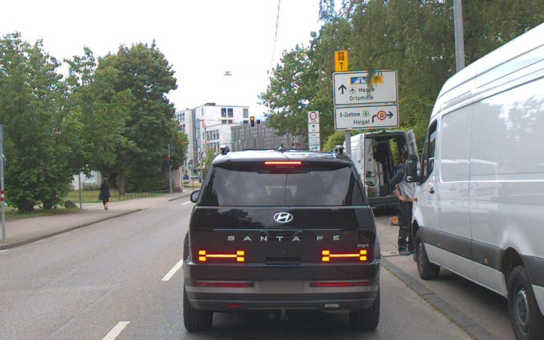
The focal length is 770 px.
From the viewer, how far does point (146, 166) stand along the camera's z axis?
62224mm

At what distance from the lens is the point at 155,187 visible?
7320 cm

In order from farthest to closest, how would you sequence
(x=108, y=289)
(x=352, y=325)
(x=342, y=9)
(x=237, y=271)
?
(x=342, y=9) > (x=108, y=289) > (x=352, y=325) > (x=237, y=271)

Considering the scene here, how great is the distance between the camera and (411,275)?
1112 cm

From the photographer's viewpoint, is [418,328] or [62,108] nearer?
[418,328]

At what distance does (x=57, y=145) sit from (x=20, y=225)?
287 inches

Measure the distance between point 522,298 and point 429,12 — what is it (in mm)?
14540

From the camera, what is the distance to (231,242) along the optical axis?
22.1 feet

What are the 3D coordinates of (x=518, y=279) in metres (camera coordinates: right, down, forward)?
(2.12, 0.89, 6.57)

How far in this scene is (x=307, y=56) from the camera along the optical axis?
66331 millimetres

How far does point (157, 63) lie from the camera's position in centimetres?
6054

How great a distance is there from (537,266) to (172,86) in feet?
186

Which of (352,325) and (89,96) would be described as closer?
(352,325)

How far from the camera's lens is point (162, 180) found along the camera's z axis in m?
73.6

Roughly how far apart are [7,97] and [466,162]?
27543mm

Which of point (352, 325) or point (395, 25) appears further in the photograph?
point (395, 25)

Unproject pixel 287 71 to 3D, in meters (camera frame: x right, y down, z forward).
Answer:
(1.25, -7.62, 62.78)

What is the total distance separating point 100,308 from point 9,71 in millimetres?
27050

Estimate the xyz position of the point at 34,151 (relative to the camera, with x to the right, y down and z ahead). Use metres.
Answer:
(-10.17, -0.74, 33.24)

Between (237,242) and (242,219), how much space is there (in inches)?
10.2

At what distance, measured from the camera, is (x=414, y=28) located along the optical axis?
21300 mm

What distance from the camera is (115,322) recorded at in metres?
7.98

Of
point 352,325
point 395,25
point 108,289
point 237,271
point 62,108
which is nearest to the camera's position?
point 237,271
